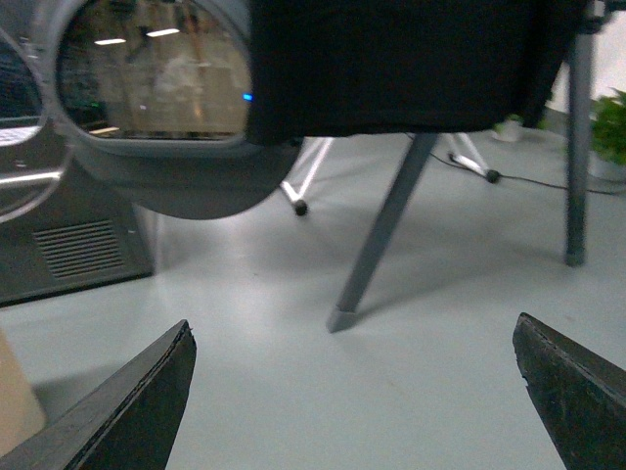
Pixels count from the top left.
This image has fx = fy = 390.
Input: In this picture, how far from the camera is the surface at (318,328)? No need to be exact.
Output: Its depth is about 87 centimeters.
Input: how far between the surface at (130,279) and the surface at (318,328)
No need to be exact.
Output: It comes to 51 centimeters.
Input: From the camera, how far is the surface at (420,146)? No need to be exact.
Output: Roughly 63 centimeters from the viewpoint.
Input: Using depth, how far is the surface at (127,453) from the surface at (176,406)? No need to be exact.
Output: Around 2 centimeters, point to point.
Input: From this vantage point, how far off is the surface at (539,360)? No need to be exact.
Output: 9 centimeters from the camera.
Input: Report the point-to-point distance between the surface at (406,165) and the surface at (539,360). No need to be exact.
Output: Just about 60 centimeters.
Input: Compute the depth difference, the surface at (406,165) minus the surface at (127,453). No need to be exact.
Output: By about 58 centimeters.
